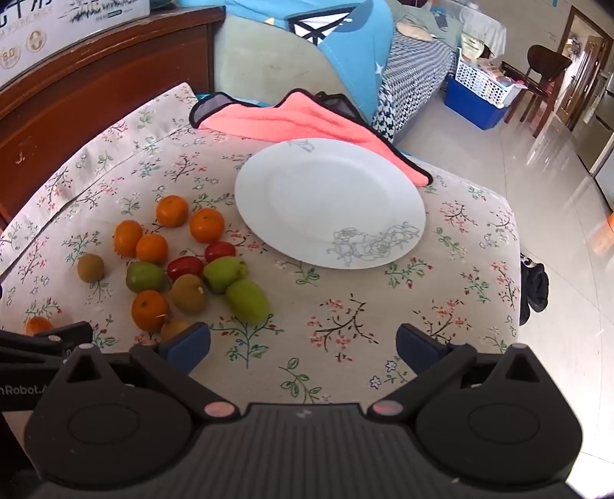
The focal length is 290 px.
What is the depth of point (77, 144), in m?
0.281
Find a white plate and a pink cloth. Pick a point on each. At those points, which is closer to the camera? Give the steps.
White plate: at (329, 203), depth ≈ 29.7 cm
Pink cloth: at (299, 116), depth ≈ 35.8 cm
Compare the depths: 29.7 < 35.8
Answer: white plate
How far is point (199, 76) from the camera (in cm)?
42.8
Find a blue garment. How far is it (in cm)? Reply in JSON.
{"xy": [352, 33], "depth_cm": 30.8}
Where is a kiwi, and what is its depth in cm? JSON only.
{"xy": [90, 265], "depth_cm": 20.4}
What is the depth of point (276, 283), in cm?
23.6
